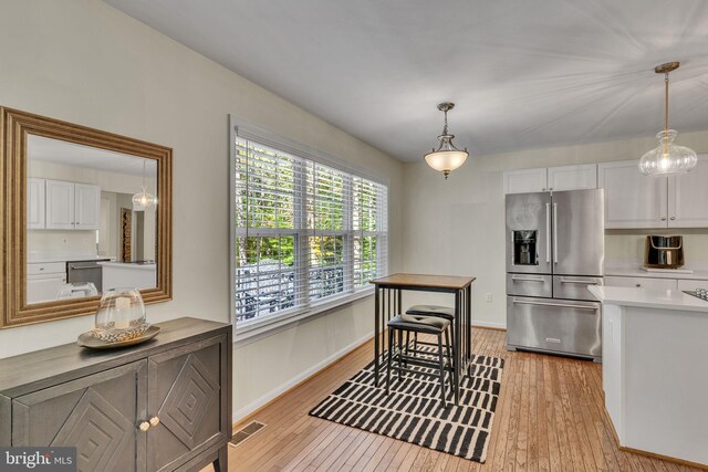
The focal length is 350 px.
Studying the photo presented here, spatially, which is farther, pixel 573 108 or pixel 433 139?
pixel 433 139

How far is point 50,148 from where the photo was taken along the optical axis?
1.55 meters

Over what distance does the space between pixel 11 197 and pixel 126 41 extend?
988 mm

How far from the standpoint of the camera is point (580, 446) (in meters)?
2.23

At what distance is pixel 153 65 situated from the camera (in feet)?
6.45

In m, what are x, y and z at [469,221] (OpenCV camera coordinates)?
(1.71, -0.21, 5.12)

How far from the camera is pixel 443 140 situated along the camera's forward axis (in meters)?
3.01

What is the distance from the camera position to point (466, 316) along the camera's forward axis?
3.58m

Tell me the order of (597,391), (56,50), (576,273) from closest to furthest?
(56,50) → (597,391) → (576,273)

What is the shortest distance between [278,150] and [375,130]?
1356 millimetres

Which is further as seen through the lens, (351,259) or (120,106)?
(351,259)

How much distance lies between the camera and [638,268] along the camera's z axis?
404 centimetres

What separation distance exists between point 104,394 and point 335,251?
8.50 feet

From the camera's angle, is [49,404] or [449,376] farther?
[449,376]

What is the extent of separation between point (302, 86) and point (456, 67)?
1.15 metres

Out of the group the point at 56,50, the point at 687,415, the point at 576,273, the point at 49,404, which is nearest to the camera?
the point at 49,404

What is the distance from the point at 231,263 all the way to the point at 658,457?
296 cm

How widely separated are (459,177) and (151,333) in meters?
4.55

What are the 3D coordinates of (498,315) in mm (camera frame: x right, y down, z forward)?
(2067, 1140, 4949)

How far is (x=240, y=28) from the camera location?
6.34ft

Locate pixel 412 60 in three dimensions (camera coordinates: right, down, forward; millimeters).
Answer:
(381, -1154, 2268)

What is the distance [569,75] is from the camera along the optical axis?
98.1 inches

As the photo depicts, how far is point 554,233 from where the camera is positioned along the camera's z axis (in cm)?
388
